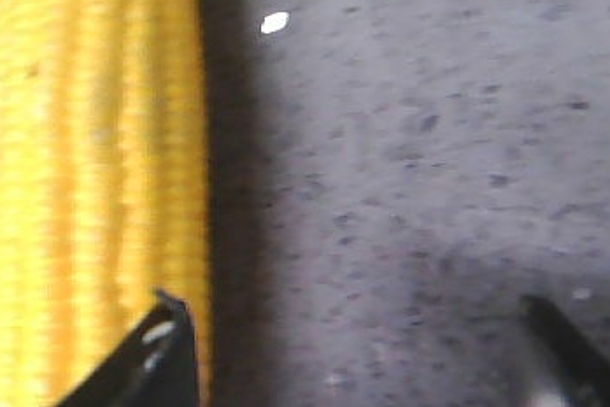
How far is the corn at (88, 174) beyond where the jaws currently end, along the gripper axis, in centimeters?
Roughly 4.9 cm

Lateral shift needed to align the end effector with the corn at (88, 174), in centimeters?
4.9 cm to the left

